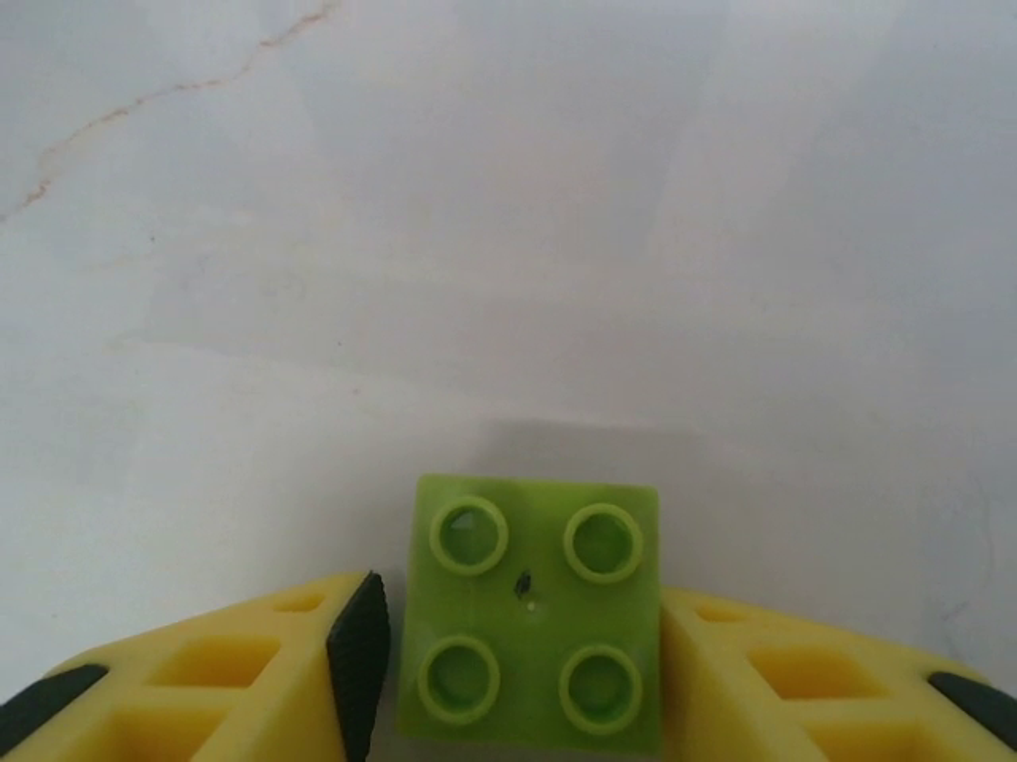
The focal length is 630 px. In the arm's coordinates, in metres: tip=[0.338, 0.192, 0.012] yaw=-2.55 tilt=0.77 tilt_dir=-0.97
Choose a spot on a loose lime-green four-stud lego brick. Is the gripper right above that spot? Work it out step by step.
Loose lime-green four-stud lego brick: at (534, 611)
Spot straight below the gripper: (514, 604)
Gap right in the image ≈ 0.002 m
Gap up in the image ≈ 0.000 m
Image right, in the arm's axes = (cos(yaw), sin(yaw)) = (cos(-2.55), sin(-2.55)) = (-0.830, -0.558)
Image up, in the arm's axes = (-sin(yaw), cos(yaw)) = (0.558, -0.830)
Move = gap right × image right + gap up × image up = 0.002 × (-0.830, -0.558) + 0.000 × (0.558, -0.830) = (-0.002, -0.001) m
Target = tip + move = (0.338, 0.192) + (-0.002, -0.001) = (0.336, 0.191) m
Length of the move = √((-0.002)² + (-0.001)²) = 0.002 m
Lined up (within 0.02 m)? 0.002 < 0.02, so yes
